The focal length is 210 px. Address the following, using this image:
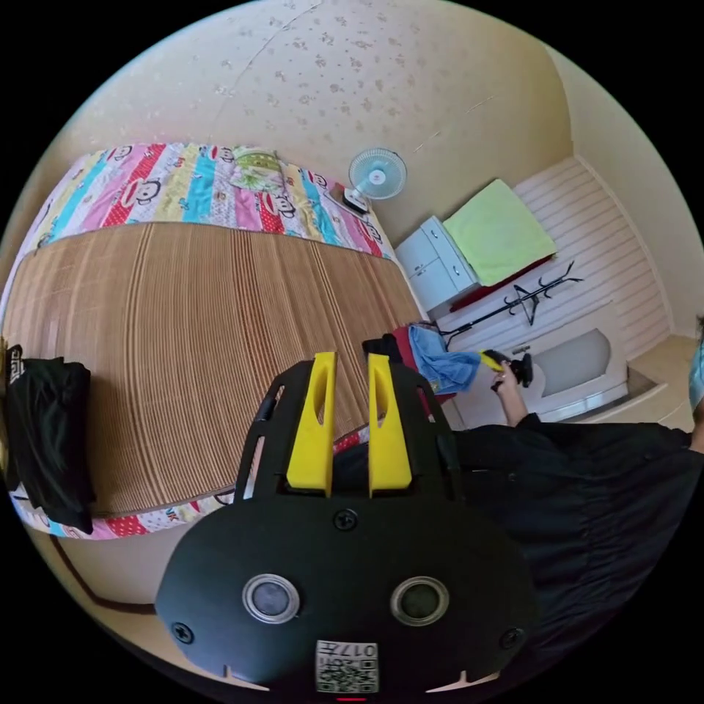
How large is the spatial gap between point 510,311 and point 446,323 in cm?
76.1

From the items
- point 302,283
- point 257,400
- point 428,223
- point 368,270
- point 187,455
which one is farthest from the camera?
point 428,223

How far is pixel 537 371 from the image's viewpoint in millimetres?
1649

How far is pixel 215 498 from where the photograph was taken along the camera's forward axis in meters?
0.337

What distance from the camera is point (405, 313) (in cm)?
106.3

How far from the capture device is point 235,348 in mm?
493

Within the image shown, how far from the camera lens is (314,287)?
28.82 inches

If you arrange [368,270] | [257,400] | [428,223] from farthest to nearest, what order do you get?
1. [428,223]
2. [368,270]
3. [257,400]

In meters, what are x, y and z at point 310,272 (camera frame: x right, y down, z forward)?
(-0.172, -0.337, 0.740)

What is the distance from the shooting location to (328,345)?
68.3 cm

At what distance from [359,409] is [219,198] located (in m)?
0.964

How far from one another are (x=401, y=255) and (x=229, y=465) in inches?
90.85

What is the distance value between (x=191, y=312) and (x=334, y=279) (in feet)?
1.812

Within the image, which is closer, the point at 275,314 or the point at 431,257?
the point at 275,314

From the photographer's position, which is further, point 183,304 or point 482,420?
point 482,420

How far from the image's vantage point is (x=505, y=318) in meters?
1.825

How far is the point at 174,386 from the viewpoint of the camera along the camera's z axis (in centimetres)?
36.7

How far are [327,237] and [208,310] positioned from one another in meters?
0.659

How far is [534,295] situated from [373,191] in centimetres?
181.3

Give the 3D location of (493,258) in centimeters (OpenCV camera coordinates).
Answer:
(133.0, -97.4, 157.0)

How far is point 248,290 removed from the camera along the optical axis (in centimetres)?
55.8

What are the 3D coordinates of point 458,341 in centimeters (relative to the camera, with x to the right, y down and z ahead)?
(123.4, -22.5, 227.5)

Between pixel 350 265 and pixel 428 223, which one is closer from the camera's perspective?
pixel 350 265
